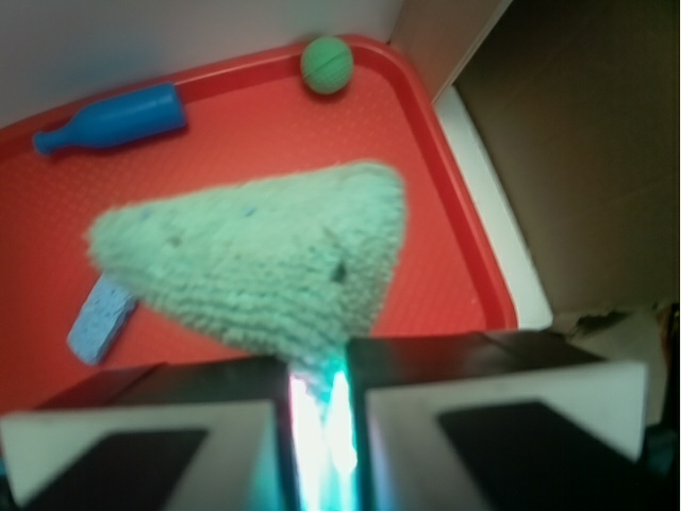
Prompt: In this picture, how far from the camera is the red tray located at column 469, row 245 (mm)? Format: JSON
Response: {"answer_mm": 293}

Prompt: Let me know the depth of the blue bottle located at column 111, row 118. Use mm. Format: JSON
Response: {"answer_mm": 253}

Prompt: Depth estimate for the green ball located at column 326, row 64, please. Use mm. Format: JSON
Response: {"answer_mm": 279}

